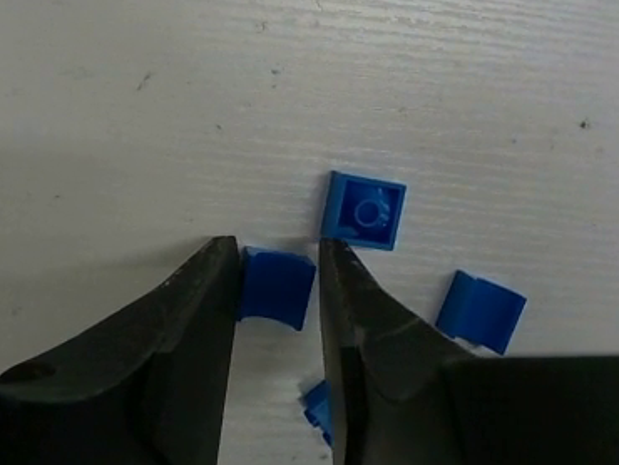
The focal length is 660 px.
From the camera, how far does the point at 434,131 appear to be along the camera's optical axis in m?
0.16

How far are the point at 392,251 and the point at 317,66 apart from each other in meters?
0.05

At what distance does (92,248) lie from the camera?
14.8 cm

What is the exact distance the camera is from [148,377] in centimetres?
7.4

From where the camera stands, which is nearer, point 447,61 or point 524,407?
point 524,407

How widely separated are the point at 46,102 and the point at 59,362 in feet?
0.26

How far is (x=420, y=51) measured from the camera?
0.15 m

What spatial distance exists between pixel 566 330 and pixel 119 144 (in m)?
0.12

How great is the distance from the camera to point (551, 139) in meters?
0.17

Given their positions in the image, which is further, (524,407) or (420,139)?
(420,139)

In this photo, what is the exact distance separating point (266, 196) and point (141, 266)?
0.03 meters

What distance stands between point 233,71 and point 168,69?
14mm

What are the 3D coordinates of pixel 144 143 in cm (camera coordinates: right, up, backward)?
(-3.7, 2.0, -14.5)

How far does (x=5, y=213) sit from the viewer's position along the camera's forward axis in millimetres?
143

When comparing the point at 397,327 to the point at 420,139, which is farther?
the point at 420,139

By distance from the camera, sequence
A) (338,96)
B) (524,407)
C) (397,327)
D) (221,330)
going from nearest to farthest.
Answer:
1. (524,407)
2. (397,327)
3. (221,330)
4. (338,96)

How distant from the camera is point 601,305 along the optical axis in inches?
6.98

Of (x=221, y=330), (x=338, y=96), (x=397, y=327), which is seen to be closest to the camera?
(x=397, y=327)

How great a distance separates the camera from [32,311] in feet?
0.48

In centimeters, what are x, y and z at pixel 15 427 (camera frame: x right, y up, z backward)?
(-2.0, -1.3, -4.6)

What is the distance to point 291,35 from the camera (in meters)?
0.15

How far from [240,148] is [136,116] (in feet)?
0.08

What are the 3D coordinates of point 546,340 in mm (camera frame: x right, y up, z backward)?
(63, -28, -176)
